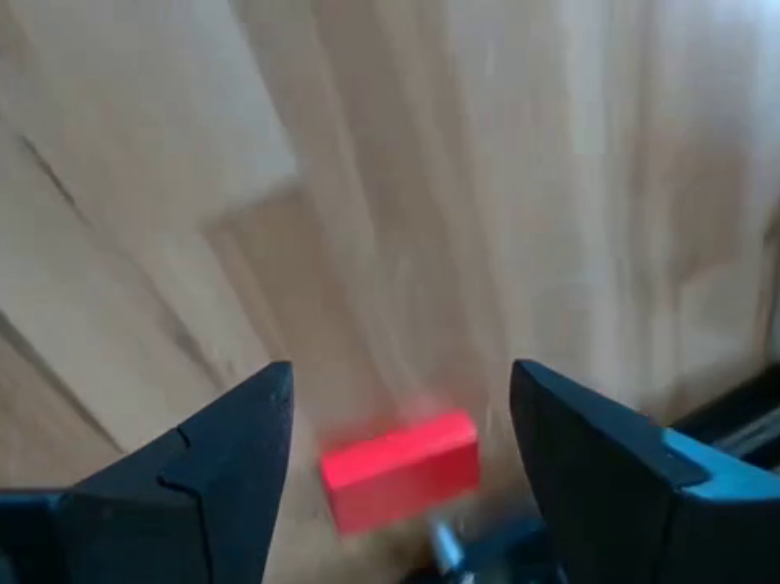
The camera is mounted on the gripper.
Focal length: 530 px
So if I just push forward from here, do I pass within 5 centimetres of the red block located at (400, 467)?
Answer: No.
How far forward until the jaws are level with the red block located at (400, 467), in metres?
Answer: 0.065 metres.
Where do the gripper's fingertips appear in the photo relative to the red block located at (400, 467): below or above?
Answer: Above.
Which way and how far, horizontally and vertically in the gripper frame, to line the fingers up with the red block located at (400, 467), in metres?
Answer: Right 0.005 metres, down 0.074 metres.
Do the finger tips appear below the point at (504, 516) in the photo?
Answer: No.
